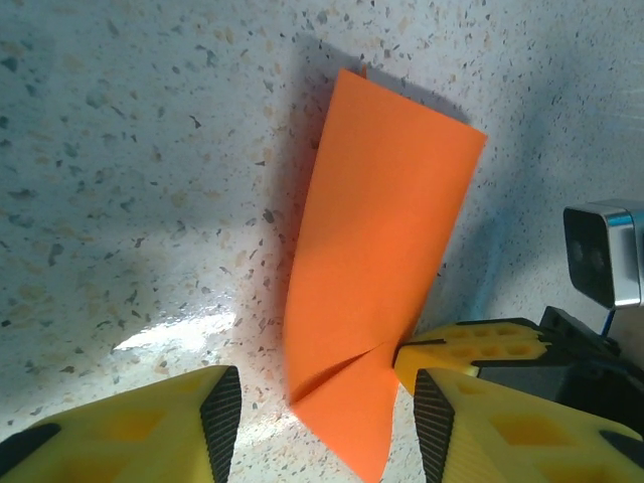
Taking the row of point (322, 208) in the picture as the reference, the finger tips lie below it.
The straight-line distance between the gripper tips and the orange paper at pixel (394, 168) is 0.080 m.
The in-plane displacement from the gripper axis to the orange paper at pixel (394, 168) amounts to 0.023 m right and 0.032 m up.
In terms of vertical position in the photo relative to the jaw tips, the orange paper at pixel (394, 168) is further up.
